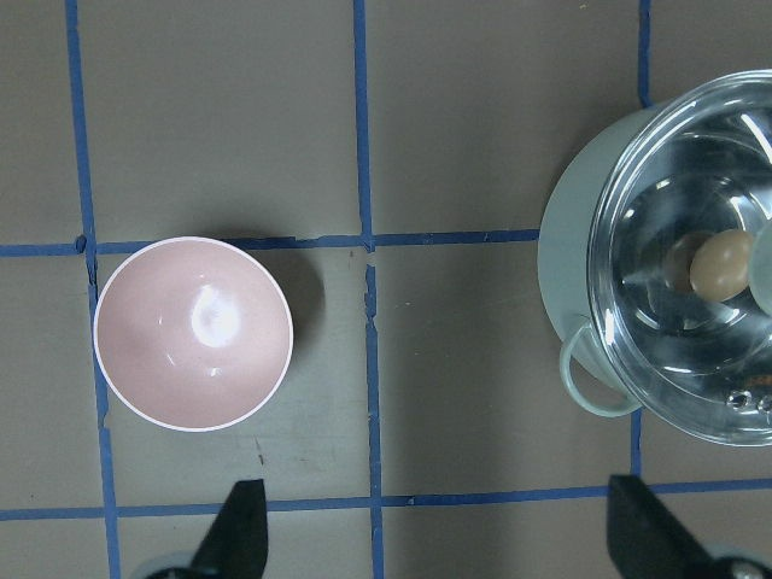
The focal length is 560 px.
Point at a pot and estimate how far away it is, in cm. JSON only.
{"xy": [655, 238], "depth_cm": 45.7}
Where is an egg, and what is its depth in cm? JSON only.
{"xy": [719, 265], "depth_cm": 41.8}
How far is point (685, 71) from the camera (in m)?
0.481
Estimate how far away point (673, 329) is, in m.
0.456
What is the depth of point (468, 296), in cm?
49.4
